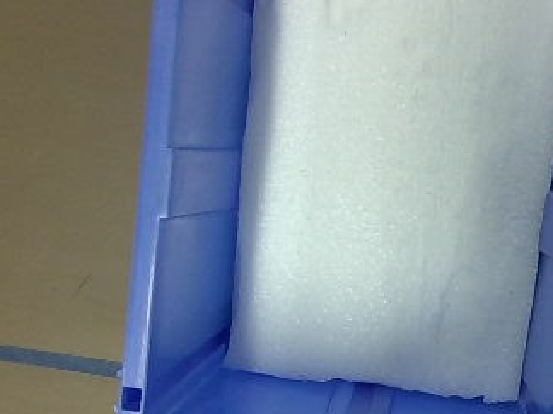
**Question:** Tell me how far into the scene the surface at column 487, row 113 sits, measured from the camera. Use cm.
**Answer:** approximately 41.9 cm

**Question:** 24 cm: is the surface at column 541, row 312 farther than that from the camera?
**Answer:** yes

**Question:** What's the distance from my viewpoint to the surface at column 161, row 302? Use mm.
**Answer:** approximately 357 mm

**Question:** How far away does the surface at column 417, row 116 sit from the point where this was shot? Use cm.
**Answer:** approximately 42.6 cm

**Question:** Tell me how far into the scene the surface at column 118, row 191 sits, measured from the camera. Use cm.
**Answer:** approximately 49.1 cm

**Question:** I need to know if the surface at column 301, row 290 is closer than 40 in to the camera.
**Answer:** yes

